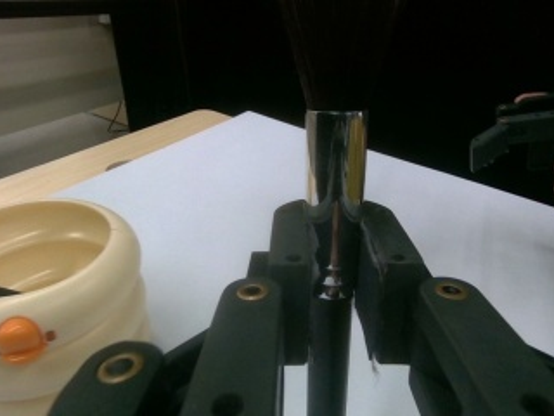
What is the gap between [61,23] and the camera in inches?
55.50

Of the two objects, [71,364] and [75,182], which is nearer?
[71,364]

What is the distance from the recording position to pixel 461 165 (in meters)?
1.031

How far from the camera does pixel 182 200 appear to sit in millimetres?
416

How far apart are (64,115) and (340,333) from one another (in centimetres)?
174.7

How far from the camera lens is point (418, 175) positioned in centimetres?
51.6

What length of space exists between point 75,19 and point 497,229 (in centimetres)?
162.2

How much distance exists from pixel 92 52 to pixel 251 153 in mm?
1372

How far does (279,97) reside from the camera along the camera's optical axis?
1274mm

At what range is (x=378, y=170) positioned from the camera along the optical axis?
1.697 feet

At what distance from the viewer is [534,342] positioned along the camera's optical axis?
293 mm

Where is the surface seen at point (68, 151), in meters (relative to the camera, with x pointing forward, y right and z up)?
(1.757, -0.950, 0.258)

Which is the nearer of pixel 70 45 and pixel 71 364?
pixel 71 364

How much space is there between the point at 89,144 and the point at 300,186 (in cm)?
167.5

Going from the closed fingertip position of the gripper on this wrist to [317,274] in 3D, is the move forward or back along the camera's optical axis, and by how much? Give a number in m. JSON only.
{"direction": "back", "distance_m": 0.021}

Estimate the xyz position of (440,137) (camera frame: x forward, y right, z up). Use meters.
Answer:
(1.019, 0.455, 0.195)

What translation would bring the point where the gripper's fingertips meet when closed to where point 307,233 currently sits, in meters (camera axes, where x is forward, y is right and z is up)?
(-0.024, -0.008, 0.002)

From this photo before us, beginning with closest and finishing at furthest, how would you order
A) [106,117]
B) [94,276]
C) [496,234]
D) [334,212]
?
[334,212]
[94,276]
[496,234]
[106,117]

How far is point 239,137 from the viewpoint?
564 millimetres

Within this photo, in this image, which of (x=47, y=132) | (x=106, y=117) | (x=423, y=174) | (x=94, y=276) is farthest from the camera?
(x=106, y=117)

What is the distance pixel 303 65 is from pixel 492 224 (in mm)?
437

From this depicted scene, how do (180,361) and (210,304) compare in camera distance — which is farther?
(210,304)

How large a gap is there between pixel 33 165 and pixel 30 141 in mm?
192

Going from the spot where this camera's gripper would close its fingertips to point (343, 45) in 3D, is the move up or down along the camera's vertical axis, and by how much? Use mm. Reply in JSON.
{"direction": "up", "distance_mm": 38}

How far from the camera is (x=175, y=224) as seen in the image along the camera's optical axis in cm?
37.8

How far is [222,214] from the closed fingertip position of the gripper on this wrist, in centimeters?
29.6

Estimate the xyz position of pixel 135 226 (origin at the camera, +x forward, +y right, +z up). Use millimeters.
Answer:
(371, -136, -18)
